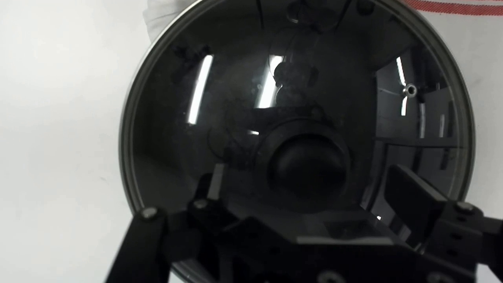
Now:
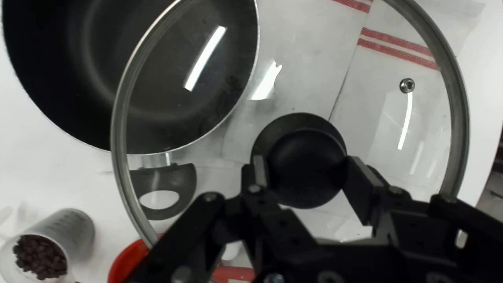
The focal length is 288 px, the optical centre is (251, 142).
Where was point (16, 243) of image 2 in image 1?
out of view
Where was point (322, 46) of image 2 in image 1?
[477, 75]
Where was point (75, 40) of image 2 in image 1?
[188, 163]
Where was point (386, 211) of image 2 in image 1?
on the gripper
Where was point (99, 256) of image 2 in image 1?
out of view
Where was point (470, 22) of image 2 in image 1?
out of view
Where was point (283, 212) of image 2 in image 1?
on the gripper
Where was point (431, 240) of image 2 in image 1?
on the gripper
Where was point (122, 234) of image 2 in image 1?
out of view
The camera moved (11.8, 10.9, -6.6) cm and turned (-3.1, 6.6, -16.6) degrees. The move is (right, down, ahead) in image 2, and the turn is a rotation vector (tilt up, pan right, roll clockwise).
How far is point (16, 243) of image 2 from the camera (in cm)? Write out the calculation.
In image 1: out of view, so can't triangulate
Estimated depth ≈ 36.9 cm
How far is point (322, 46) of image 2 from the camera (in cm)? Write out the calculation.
In image 1: (477, 75)
Lens distortion: small
Without the rotation = (477, 75) rotated by (3.1, -6.6, 16.6) degrees = (440, 123)
Disparity in x = 440 - 322 = 118 px
Pixels from centre = 440 - 251 = 189 px
Depth = (focal length · move right - pixels from centre · move ahead) / disparity = (288 · 11.8 - 189 · (-6.6)) / 118 = (3398.4 - (-1247.4)) / 118 = 4645.8 / 118 = 39.4 cm
